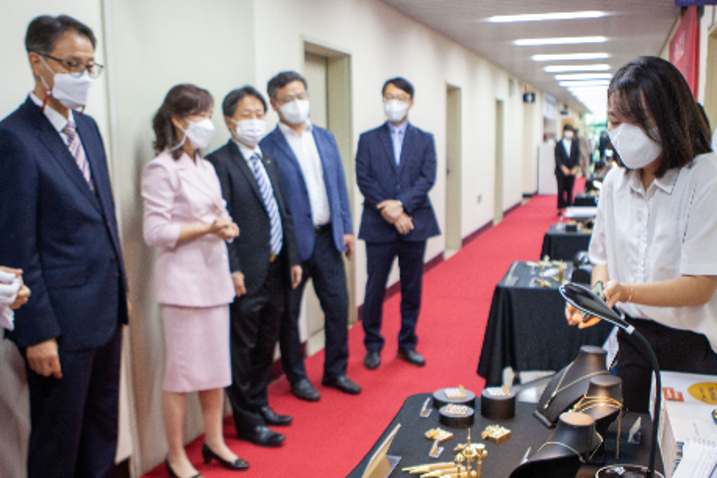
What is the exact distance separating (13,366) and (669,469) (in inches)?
80.8

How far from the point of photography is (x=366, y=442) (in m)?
3.31

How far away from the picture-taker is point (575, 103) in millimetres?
23846

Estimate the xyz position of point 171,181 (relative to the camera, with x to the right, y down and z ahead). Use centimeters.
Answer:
(-75, -23, 276)

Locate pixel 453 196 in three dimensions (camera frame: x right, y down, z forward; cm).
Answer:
(126, -56, 896)

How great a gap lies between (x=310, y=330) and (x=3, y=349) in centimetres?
298

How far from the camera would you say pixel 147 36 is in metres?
3.05

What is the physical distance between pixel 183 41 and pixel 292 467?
2060 mm

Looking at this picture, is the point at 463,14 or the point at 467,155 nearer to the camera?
the point at 463,14

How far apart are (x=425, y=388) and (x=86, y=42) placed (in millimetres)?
2677

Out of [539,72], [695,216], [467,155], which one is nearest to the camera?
[695,216]

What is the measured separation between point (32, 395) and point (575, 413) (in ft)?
5.64

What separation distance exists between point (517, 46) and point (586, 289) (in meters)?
8.68

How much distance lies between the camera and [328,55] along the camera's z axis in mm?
5249

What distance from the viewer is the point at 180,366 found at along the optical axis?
281 cm

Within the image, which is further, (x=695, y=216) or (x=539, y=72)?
(x=539, y=72)

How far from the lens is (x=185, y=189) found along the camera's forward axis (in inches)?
110

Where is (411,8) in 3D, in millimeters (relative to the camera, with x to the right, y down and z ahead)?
(507, -2178, 6543)

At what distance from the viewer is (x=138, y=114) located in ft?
9.82

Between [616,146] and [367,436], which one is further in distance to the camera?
[367,436]

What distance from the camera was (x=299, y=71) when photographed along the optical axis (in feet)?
14.8

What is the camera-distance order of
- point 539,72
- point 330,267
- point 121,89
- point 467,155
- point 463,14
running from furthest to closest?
point 539,72, point 467,155, point 463,14, point 330,267, point 121,89

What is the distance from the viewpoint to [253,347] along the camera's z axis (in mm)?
3391
